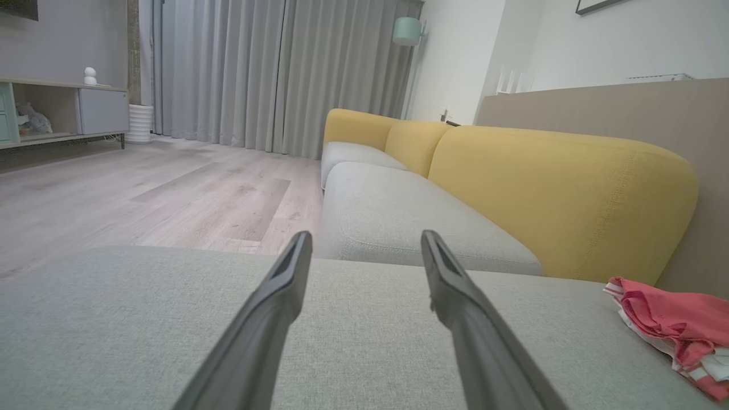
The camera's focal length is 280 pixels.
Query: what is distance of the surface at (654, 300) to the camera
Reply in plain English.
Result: The surface at (654, 300) sits about 342 millimetres away.
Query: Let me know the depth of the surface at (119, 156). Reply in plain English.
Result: It's roughly 2107 millimetres from the lens.
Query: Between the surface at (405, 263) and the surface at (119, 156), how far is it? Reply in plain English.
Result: Roughly 2563 millimetres.
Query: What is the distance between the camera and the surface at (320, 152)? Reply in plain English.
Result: 3610 millimetres or so.
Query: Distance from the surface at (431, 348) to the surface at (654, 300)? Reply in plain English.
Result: About 319 millimetres.
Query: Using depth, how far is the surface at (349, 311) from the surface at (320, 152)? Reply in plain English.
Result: They're about 3479 millimetres apart.
